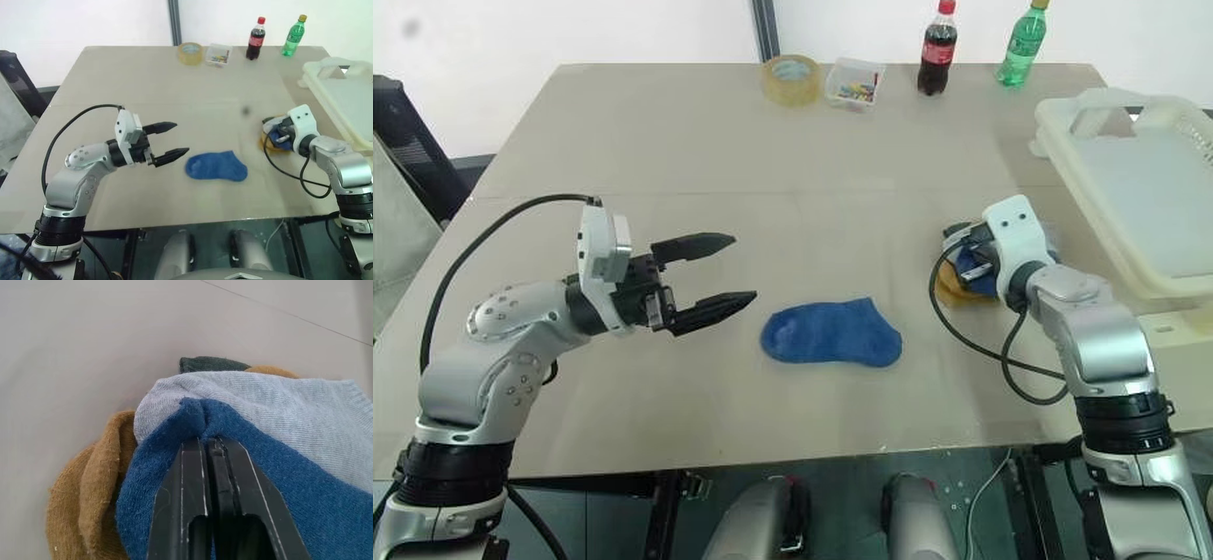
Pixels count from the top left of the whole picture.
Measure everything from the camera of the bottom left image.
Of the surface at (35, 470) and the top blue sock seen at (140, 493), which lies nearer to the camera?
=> top blue sock seen at (140, 493)
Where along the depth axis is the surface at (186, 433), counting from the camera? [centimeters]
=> 9.3
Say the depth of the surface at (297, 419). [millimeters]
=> 122
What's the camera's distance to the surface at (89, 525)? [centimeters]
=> 8.2
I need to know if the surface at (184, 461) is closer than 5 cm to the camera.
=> No
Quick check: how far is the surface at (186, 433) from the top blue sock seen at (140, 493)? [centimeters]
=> 2.9
